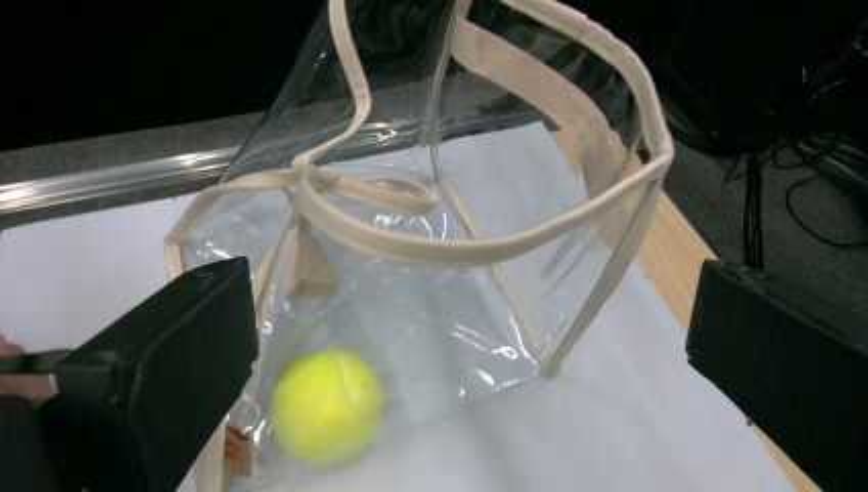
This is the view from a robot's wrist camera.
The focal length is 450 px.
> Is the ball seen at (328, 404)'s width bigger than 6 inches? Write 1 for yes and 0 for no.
0
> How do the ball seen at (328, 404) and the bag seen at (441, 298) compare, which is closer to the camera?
The ball is the nearer one.
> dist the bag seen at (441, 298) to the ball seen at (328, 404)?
I'd say 5.4 inches.
